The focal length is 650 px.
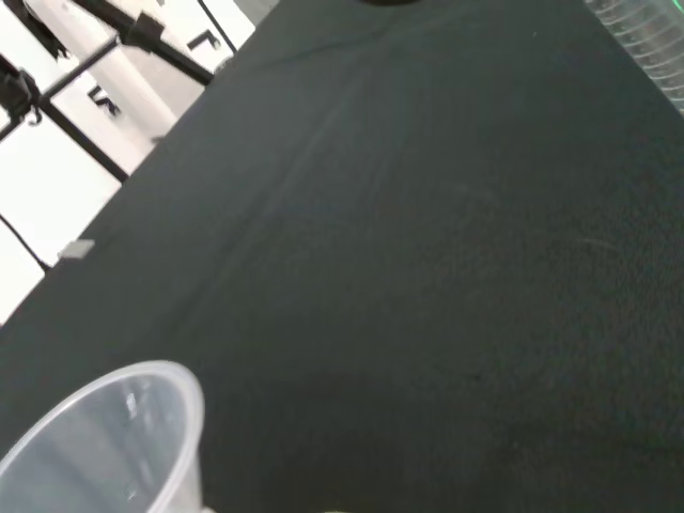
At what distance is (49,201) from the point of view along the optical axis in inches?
88.34

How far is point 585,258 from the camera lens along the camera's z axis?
0.294 m

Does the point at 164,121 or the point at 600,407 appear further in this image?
the point at 164,121

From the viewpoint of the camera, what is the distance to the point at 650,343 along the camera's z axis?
9.84 inches

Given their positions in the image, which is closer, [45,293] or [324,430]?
[324,430]

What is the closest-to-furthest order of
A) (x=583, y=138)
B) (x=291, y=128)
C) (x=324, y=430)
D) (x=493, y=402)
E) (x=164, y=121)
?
(x=493, y=402)
(x=324, y=430)
(x=583, y=138)
(x=291, y=128)
(x=164, y=121)

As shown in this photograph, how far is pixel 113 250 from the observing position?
558mm

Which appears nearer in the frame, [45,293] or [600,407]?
[600,407]

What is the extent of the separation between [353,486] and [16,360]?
347 mm

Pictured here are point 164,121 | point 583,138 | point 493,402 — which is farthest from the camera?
point 164,121

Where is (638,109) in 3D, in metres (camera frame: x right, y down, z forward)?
(0.152, -0.077, 0.342)

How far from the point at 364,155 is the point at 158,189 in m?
0.236

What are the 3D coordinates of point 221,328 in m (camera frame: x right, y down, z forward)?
(-0.076, 0.044, 0.401)

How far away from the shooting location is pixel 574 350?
10.42 inches

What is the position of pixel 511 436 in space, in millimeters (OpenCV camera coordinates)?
(64, 69, 253)

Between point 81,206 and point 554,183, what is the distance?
2.289m

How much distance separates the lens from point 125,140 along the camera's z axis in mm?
2995

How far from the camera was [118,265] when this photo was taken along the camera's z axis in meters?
0.535

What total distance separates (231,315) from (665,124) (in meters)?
0.263

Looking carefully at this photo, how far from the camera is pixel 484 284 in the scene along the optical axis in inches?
12.34

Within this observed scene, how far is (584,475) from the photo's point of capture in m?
0.229

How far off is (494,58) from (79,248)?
39.3 centimetres

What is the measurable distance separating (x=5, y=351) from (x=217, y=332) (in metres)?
0.235
